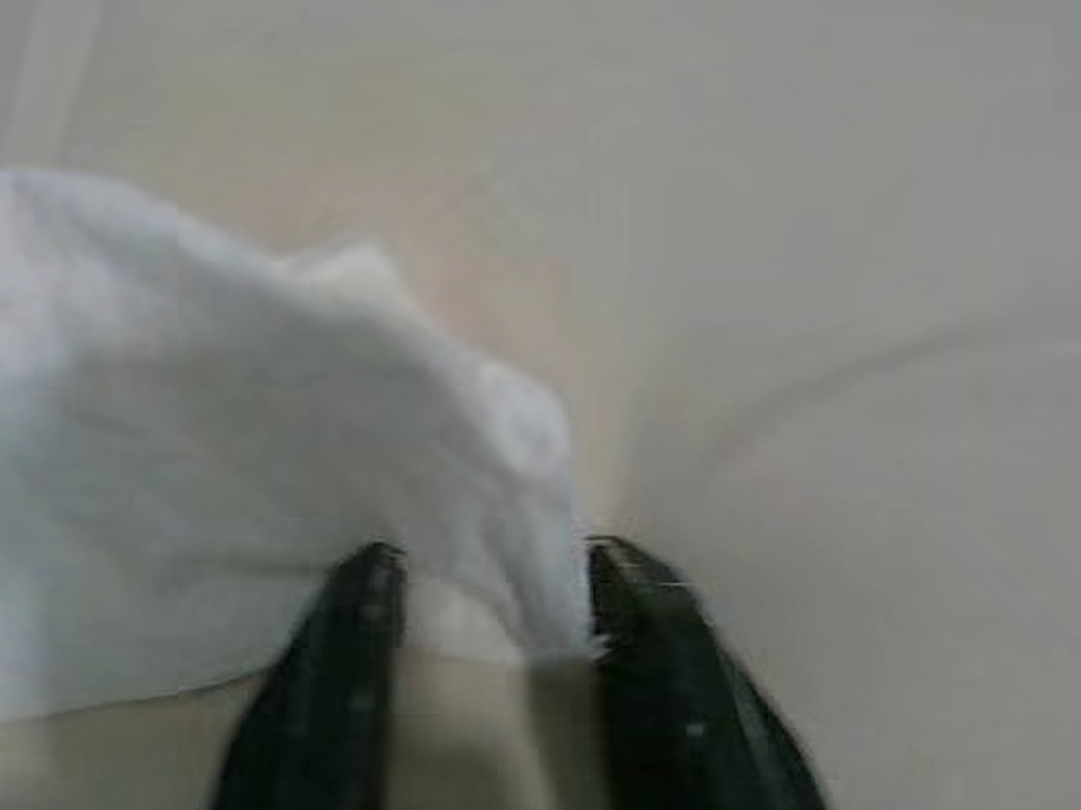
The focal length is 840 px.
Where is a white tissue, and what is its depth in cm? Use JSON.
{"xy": [93, 545], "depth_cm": 10.8}
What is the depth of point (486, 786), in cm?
9.5
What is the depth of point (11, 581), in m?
0.109
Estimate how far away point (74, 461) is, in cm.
10.9
